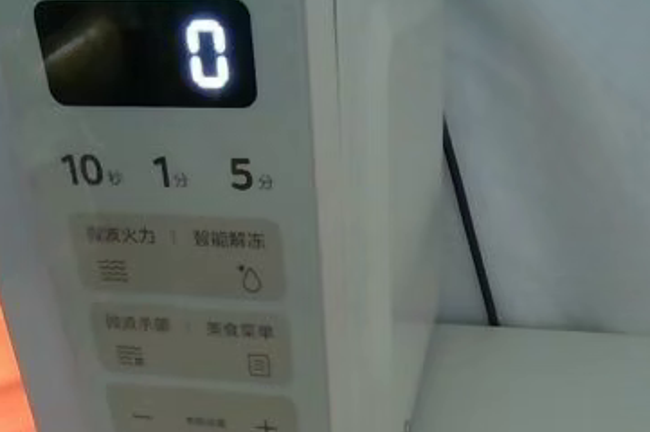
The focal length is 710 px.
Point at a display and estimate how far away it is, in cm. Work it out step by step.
Pixel: (112, 51)
Opposite edges: (145, 1), (146, 106)
Size in pixels = sqrt((146 - 145)**2 + (106 - 1)**2) = 105 px
Physical size ~ 2.3 cm
Distance from the camera = focal length * physical size / size in pixels = 710 * 2.3 / 105 = 15.6 cm
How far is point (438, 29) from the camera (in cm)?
38.0
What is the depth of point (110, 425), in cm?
21.1
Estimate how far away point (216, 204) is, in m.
0.17
